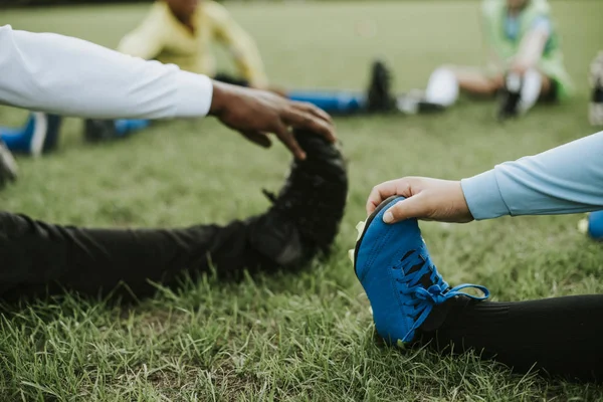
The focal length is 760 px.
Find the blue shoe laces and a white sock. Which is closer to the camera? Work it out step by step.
Blue shoe laces: pixel (431, 292), depth: about 112.8 cm
White sock: pixel (530, 89), depth: about 259.8 cm
Compare the depths: 112.8 < 259.8
Closer: blue shoe laces
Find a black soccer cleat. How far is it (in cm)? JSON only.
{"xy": [305, 205], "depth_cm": 137.8}
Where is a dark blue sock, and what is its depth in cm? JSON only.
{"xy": [332, 101], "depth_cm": 258.9}
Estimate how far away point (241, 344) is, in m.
1.198
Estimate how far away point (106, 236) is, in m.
1.290
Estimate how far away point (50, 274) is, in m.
1.229
